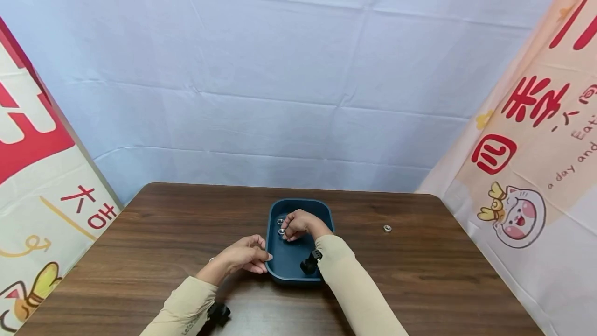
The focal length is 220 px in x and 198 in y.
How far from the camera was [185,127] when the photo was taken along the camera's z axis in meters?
0.619

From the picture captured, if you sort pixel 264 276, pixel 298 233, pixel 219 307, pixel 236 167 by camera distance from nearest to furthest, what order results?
pixel 219 307 < pixel 264 276 < pixel 298 233 < pixel 236 167

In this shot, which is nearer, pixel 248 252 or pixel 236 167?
pixel 248 252

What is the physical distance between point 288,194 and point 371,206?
274mm

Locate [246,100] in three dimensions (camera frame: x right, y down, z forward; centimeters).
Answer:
(-11.6, -18.6, 55.3)

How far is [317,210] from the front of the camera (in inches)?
24.87

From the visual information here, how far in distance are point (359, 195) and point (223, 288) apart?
506mm

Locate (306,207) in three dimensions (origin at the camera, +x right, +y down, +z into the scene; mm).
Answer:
(39, 124, 631)

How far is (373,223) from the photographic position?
0.661 metres

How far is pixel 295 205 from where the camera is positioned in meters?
0.631

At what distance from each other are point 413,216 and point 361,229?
0.626ft

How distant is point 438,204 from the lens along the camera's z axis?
74.4cm

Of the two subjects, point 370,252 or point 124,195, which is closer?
point 370,252

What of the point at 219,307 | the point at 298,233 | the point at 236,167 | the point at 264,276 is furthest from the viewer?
the point at 236,167

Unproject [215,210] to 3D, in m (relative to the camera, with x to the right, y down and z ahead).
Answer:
(-0.239, 0.146, 0.688)

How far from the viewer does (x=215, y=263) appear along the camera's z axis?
1.359ft

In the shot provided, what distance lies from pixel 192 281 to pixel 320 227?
0.879 ft

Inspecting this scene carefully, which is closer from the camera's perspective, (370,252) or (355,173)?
(370,252)

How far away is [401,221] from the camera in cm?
67.5

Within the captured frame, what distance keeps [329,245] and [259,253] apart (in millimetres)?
145

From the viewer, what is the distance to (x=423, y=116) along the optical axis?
1.852ft

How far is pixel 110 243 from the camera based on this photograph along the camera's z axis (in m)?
0.572

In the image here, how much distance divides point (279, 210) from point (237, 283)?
0.712ft
